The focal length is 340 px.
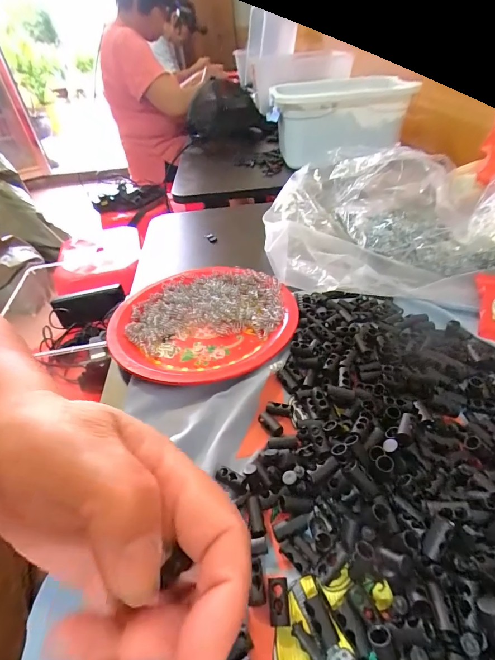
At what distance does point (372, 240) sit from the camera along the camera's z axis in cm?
38.7

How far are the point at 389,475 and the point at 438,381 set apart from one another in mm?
85

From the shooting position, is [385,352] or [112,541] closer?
[112,541]

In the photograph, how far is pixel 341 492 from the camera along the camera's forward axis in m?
0.18

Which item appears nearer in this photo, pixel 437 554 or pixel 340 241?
pixel 437 554

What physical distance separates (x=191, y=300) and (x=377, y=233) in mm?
222

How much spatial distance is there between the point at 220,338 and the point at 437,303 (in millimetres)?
198

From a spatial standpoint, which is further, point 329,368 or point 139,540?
point 329,368

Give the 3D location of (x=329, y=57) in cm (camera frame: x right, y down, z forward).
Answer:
(22.2, -73.8, 91.9)

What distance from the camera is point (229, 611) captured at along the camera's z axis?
0.328ft

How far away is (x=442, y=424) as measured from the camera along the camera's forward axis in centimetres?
21.0

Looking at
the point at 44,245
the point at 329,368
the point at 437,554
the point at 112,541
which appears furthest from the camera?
the point at 44,245

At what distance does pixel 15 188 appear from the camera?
2113 millimetres

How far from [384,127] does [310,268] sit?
413mm

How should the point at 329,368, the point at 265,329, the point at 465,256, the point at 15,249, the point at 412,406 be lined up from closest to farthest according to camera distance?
1. the point at 412,406
2. the point at 329,368
3. the point at 265,329
4. the point at 465,256
5. the point at 15,249

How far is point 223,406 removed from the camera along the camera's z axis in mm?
238

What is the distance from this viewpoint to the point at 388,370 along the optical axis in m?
0.24

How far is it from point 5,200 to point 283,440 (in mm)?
2523

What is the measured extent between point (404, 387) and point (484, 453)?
0.182 ft

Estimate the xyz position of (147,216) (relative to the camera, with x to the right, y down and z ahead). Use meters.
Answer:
(-0.408, -0.460, 1.379)

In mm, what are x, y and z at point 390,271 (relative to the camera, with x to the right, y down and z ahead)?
(146, -59, 345)

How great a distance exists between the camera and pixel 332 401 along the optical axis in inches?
8.98

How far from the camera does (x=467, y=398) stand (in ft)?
0.74
